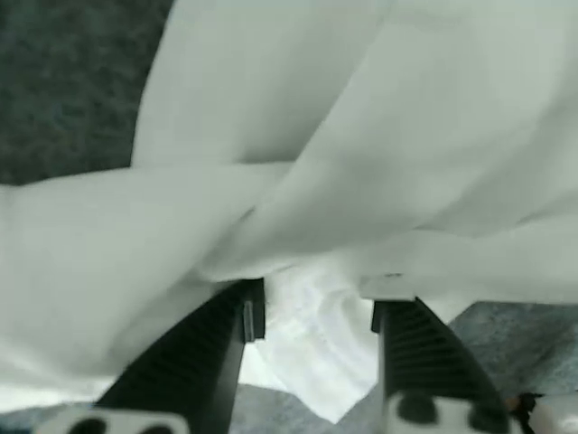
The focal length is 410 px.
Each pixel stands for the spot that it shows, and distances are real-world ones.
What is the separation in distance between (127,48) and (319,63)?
3.9 centimetres

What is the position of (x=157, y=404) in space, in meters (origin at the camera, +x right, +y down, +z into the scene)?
(-0.033, 0.047, 0.103)

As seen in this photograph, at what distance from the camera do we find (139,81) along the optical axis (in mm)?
83

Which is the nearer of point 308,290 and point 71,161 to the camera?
point 71,161

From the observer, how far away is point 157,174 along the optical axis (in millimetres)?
97

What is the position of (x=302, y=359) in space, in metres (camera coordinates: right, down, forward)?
(0.007, 0.061, 0.177)

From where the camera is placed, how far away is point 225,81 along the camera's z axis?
3.42 inches

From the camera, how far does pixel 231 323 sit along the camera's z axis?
0.139 meters

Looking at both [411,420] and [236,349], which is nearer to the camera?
[411,420]

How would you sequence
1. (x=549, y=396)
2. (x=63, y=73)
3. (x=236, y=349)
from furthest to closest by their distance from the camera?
1. (x=549, y=396)
2. (x=236, y=349)
3. (x=63, y=73)

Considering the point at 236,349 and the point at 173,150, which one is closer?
the point at 173,150

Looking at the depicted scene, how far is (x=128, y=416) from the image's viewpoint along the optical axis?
0.093 m

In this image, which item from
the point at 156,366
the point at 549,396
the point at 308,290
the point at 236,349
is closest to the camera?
the point at 156,366

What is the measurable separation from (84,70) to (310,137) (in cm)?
5.6

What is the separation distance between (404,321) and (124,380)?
0.285 ft

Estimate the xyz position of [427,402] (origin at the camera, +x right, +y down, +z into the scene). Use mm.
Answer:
(34, 45, 99)

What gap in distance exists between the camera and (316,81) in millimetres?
91

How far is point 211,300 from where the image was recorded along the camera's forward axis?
14.8 centimetres

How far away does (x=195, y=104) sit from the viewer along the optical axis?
8.8cm

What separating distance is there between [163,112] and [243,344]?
9.5 cm

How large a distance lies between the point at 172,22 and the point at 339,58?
35 mm

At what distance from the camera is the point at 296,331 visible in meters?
0.170

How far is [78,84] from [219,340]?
0.084 metres
